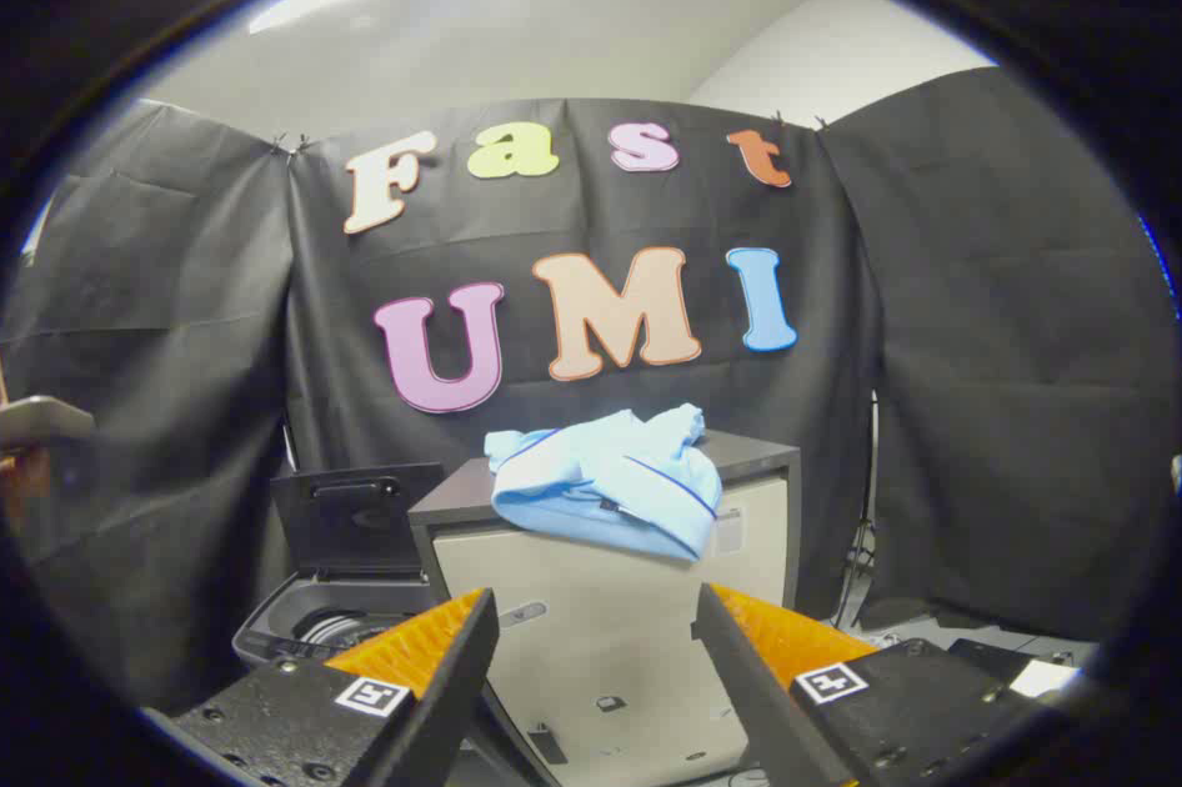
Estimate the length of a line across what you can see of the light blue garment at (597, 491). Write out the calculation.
Actual size ≈ 18.3 cm
Edges: (492, 502), (719, 479)
Apparent size = √((719 − 492)² + (502 − 479)²) = 228 px
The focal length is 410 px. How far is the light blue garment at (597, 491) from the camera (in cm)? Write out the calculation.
Distance from the camera = focal length × actual size ÷ apparent size = 410 × 18.3 ÷ 228 = 32.9 cm
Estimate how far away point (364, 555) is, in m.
0.584
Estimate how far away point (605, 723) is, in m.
0.394
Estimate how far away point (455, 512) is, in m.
0.319
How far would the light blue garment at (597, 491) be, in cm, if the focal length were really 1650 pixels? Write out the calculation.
Distance from the camera = focal length × actual size ÷ apparent size = 1650 × 18.3 ÷ 228 = 132.4 cm
